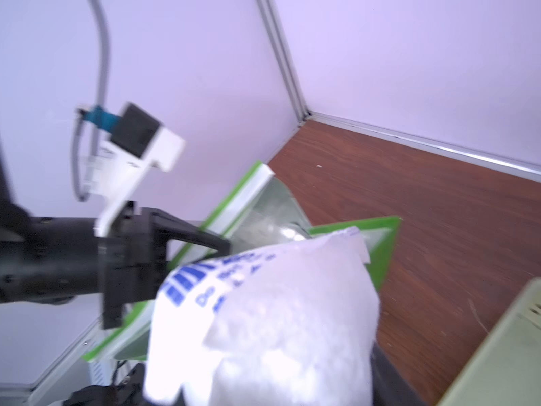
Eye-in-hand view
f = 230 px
**Question:** Looking at this photo, what's the depth of the surface at (534, 27)? Answer in a sentence.
**Answer:** The camera is 29.5 cm from the surface at (534, 27).

**Question:** What is the depth value of the surface at (369, 81)? Answer in a sentence.
**Answer:** I'd estimate 51.2 cm.

**Question:** Between the surface at (42, 292) and the surface at (410, 377), how far is it? Answer in a sentence.
**Answer:** It's about 42.0 cm.

